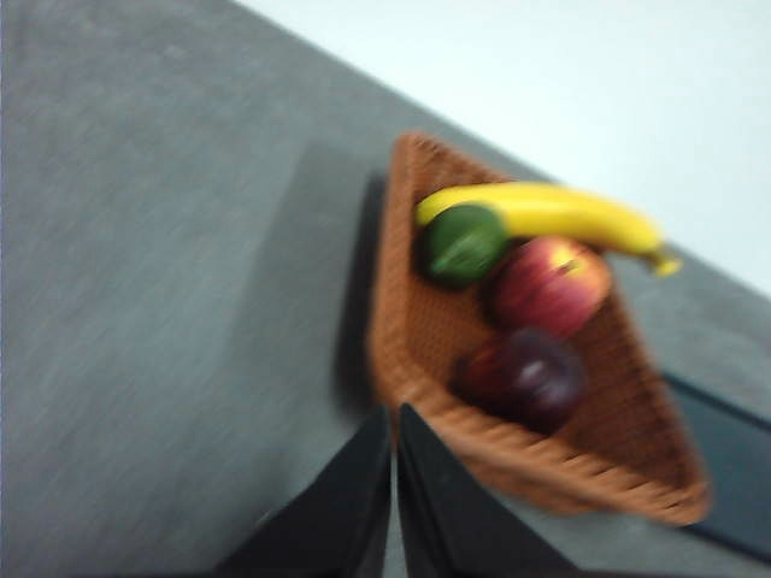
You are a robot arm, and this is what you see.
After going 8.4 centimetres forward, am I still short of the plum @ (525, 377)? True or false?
true
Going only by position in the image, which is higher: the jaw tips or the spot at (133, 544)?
the jaw tips
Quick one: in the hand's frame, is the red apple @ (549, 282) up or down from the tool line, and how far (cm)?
down 4.7 centimetres
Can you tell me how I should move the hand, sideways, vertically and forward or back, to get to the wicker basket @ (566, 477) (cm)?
right 7.4 centimetres, down 9.1 centimetres, forward 9.2 centimetres
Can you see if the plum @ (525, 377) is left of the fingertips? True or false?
false
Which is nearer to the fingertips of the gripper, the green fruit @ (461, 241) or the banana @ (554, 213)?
the green fruit
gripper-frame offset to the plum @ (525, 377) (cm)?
right 6.6 centimetres, down 7.0 centimetres, forward 14.3 centimetres
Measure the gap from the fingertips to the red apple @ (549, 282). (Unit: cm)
24.8 centimetres
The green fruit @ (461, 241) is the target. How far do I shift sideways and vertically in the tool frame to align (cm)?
right 4.4 centimetres, down 2.6 centimetres
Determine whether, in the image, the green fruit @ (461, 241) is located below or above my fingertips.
above
